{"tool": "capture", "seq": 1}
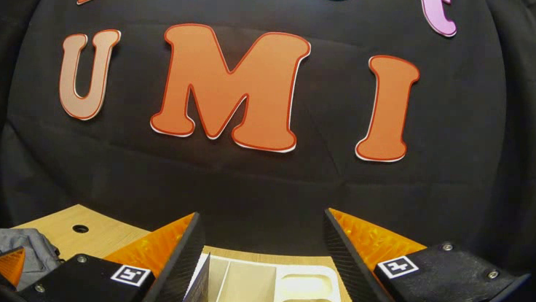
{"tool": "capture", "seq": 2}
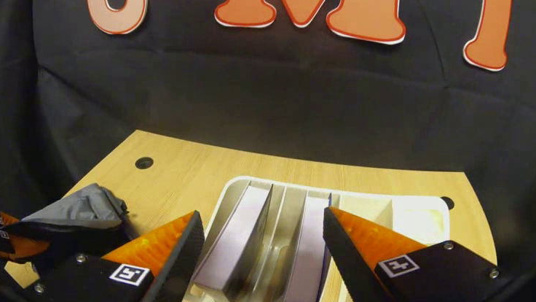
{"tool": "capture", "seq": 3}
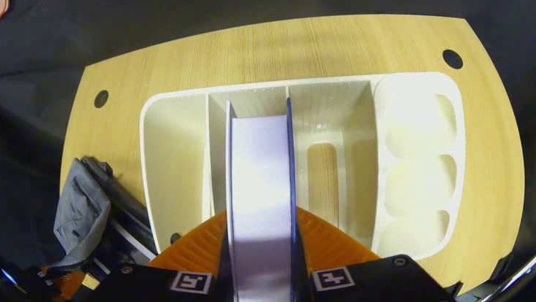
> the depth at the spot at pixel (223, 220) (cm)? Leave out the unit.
13.8
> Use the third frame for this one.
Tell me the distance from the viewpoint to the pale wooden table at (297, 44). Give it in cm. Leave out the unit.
42.2
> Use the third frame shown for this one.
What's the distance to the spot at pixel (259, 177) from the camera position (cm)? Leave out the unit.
13.3
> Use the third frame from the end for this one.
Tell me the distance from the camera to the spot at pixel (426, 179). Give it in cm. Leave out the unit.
54.4
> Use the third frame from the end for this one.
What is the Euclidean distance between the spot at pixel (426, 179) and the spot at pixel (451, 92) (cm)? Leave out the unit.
28.1
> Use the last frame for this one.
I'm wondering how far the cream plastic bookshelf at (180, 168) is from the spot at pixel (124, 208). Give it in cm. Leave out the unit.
16.8
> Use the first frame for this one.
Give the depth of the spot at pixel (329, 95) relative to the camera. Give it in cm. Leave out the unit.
49.4
